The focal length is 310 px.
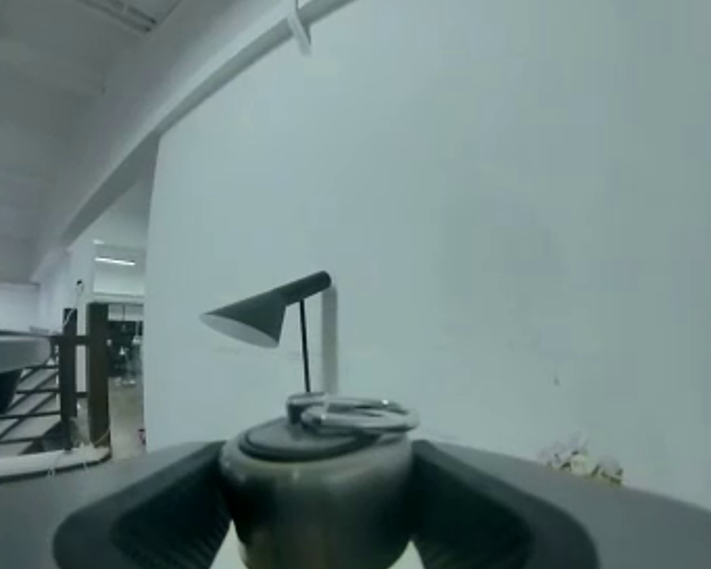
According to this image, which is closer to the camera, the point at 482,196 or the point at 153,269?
the point at 482,196

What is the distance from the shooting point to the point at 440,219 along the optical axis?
0.634 metres

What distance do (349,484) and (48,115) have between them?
4.885 m

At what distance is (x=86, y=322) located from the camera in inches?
76.26

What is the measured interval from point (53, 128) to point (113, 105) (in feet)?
6.018

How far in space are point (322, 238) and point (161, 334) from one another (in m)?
0.925

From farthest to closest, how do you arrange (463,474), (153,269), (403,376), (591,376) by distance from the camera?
(153,269)
(403,376)
(591,376)
(463,474)

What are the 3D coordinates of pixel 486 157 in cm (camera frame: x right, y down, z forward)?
(26.7, -25.4, 59.6)

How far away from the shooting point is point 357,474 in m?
0.087

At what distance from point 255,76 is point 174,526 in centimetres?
134.6

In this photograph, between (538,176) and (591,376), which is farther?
(538,176)

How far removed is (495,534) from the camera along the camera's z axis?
6.6cm

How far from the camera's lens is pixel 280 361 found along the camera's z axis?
2.681 ft

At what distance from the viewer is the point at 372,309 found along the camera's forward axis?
693 millimetres

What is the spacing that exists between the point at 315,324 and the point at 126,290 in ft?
17.492

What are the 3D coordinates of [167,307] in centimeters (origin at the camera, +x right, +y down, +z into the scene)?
(-79.3, 9.6, 118.8)

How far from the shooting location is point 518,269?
54.9 centimetres

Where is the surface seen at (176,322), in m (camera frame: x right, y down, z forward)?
(-0.721, 0.152, 1.137)

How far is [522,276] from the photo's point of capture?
1.787 feet

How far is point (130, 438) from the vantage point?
2.402 metres

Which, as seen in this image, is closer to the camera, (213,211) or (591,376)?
(591,376)

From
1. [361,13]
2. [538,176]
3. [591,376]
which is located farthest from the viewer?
[361,13]

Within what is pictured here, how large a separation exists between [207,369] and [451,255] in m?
0.871
